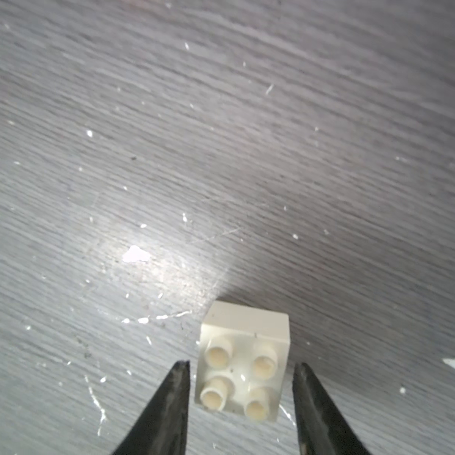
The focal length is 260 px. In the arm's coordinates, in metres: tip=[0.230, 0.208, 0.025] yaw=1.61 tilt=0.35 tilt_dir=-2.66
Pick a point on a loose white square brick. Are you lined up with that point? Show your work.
Loose white square brick: pixel (244, 327)
Spot straight below the gripper: (266, 376)
Error right in the image ≈ -0.007 m
Error up in the image ≈ 0.019 m
Image right, in the arm's axes = (cos(yaw), sin(yaw)) = (cos(1.61), sin(1.61)) = (-0.039, 0.999)
Image up, in the arm's axes = (-sin(yaw), cos(yaw)) = (-0.999, -0.039)
Move = error right * image right + error up * image up = -0.007 * (-0.039, 0.999) + 0.019 * (-0.999, -0.039) = (-0.019, -0.008) m
New position = tip + move = (0.230, 0.208) + (-0.019, -0.008) = (0.211, 0.200) m
Length of the move = sqrt((-0.019)^2 + (-0.008)^2) = 0.021 m
Lined up (within 0.02 m)? 0.021 >= 0.02, so no
